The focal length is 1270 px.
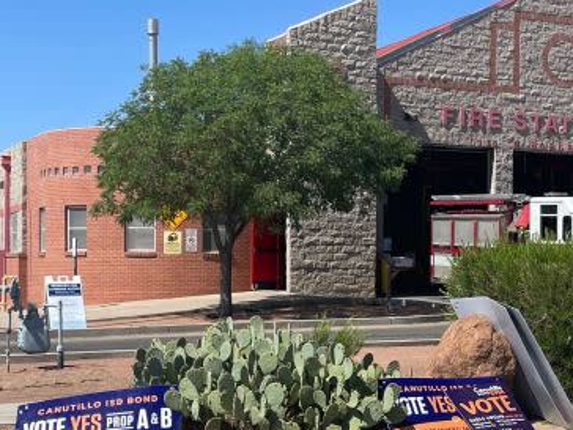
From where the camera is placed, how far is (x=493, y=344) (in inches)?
453

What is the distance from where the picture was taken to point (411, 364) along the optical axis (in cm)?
1597

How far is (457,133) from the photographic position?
38254mm

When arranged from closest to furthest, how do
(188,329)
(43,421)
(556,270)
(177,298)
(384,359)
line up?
(43,421) → (556,270) → (384,359) → (188,329) → (177,298)

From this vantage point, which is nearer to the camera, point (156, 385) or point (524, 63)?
point (156, 385)

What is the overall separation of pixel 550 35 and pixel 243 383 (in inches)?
1221

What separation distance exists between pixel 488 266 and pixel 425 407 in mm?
2581

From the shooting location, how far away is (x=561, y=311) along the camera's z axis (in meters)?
11.8

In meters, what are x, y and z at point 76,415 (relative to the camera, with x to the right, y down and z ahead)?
(-1.62, 1.56, 10.10)

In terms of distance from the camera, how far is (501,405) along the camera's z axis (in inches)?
436

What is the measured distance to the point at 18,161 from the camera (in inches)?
1646

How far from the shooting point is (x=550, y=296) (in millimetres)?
11938

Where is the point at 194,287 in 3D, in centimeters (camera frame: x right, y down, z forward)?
(-254, 203, 3612)

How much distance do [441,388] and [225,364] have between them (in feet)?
6.13

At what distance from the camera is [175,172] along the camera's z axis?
28.6 meters

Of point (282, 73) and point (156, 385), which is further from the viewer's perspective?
point (282, 73)

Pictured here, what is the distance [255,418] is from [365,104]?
25035mm

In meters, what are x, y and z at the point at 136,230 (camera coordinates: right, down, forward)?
(-4.09, 0.46, 35.96)

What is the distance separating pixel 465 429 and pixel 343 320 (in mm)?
18011

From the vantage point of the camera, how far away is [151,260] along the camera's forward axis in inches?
1411

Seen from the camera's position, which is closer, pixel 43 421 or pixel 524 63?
pixel 43 421

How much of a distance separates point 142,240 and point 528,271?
2460 cm

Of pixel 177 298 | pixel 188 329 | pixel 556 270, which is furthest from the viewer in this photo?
pixel 177 298
